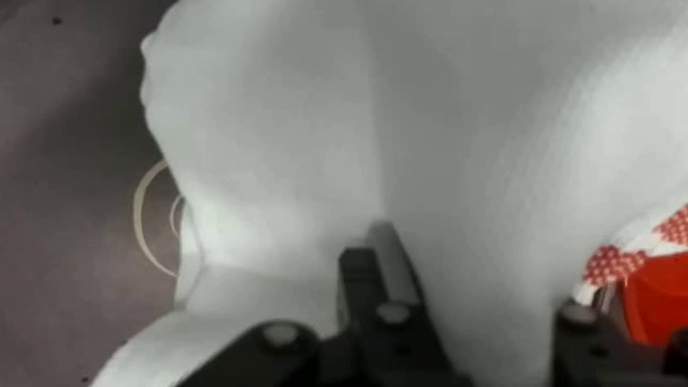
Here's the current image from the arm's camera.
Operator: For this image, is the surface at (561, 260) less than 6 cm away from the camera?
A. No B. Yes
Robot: A. No
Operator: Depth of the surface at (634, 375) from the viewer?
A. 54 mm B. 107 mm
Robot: B. 107 mm
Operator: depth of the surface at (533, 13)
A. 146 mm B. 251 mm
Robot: A. 146 mm
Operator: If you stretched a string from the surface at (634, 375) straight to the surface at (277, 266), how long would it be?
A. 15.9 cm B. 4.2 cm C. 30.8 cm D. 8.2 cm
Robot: D. 8.2 cm
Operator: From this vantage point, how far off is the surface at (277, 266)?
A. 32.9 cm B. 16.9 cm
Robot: B. 16.9 cm
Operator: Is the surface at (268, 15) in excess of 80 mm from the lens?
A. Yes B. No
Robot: A. Yes
